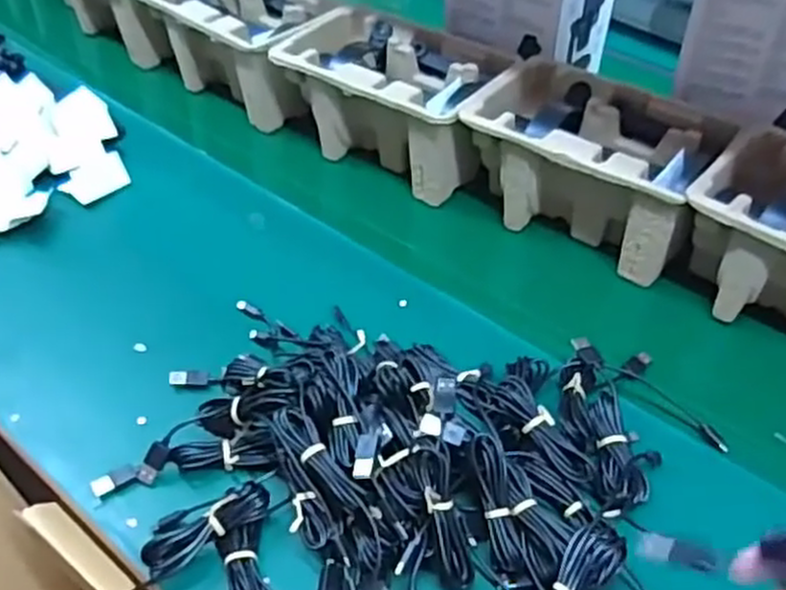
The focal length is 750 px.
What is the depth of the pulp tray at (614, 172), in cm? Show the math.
Endpoints: (460, 112), (689, 210)
Actual size ≈ 23.7 cm
Size in the image = sqrt((689 - 460)^2 + (210 - 112)^2) = 249 px
Distance = focal length * actual size / size in the image = 750 * 23.7 / 249 = 71.4 cm
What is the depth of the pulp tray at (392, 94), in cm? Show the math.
Endpoints: (275, 64), (468, 130)
Actual size ≈ 21.7 cm
Size in the image = sqrt((468 - 275)^2 + (130 - 64)^2) = 204 px
Distance = focal length * actual size / size in the image = 750 * 21.7 / 204 = 79.8 cm
